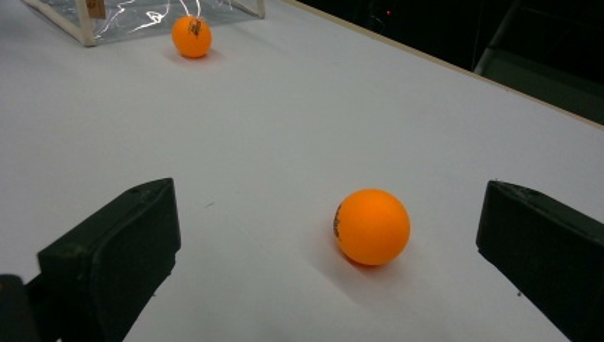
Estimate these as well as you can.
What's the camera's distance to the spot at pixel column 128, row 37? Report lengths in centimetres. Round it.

In this image, the depth of the spot at pixel column 128, row 37 is roughly 35 centimetres.

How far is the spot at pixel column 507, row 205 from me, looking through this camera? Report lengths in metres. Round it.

The spot at pixel column 507, row 205 appears at a camera distance of 0.08 metres.

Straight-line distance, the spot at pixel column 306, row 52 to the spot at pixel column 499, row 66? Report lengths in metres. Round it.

The spot at pixel column 306, row 52 and the spot at pixel column 499, row 66 are 1.43 metres apart.

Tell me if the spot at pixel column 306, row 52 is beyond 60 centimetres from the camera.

No.

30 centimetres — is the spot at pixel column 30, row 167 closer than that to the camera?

Yes.

